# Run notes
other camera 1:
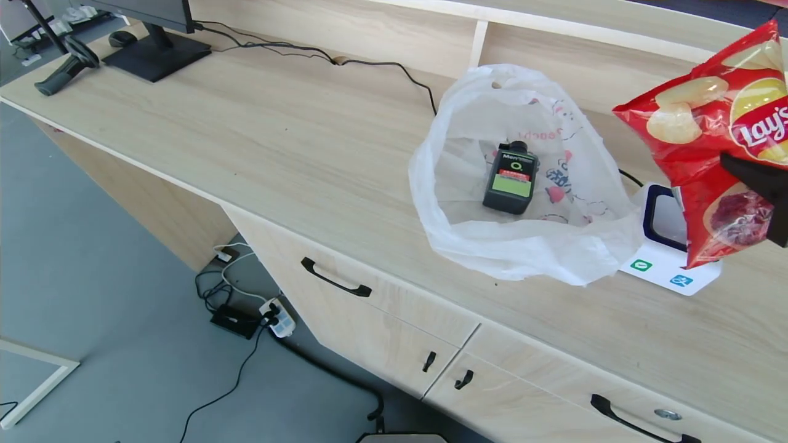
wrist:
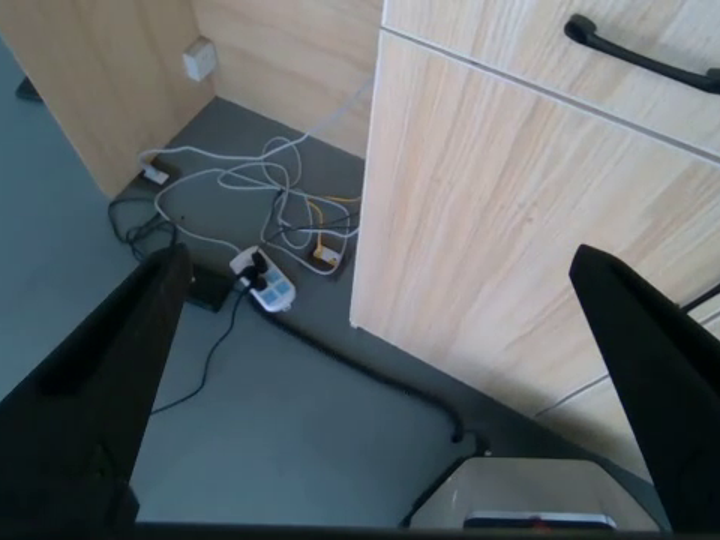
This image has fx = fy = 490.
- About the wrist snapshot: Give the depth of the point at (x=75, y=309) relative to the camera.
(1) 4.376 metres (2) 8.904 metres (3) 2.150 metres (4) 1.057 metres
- 4
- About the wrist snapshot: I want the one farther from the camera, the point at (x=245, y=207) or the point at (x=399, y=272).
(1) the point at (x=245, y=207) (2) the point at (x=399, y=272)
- 1
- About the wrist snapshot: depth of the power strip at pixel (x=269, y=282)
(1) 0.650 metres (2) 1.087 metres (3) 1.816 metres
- 2
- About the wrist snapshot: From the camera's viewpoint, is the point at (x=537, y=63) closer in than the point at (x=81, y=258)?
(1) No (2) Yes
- 2
